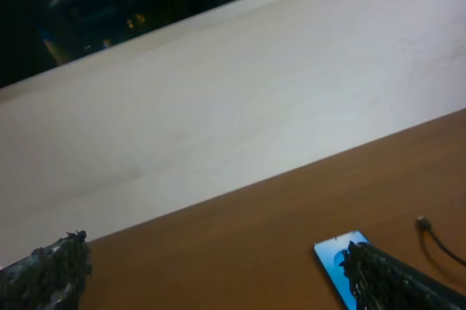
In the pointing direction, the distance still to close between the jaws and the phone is 9.3 inches.
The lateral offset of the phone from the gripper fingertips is 6.1 inches to the right.
